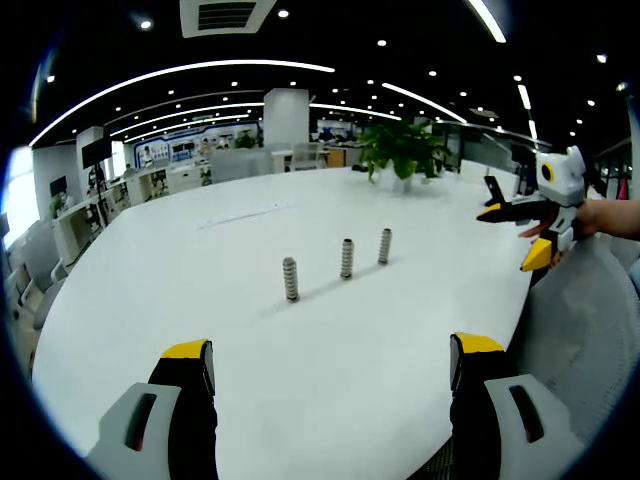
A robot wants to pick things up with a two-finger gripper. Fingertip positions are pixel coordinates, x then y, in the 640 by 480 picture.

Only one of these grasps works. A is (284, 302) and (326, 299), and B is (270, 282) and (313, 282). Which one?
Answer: B

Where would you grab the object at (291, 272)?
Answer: [[275, 280], [307, 284]]

